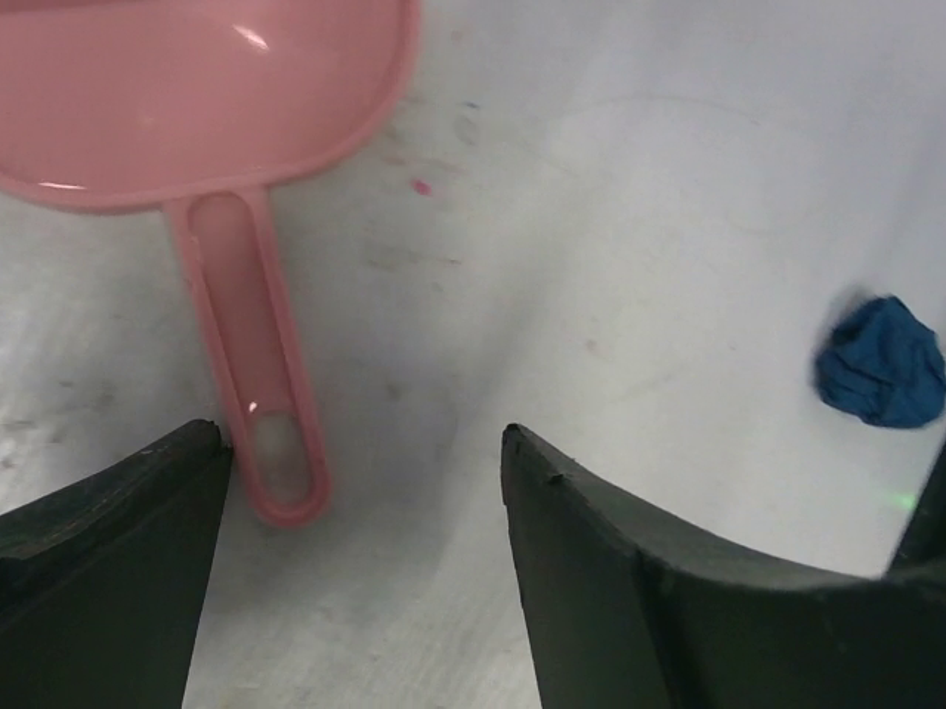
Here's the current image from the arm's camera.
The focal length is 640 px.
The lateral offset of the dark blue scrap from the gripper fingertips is 16.1 cm to the right.
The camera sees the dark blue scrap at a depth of 19.7 cm.
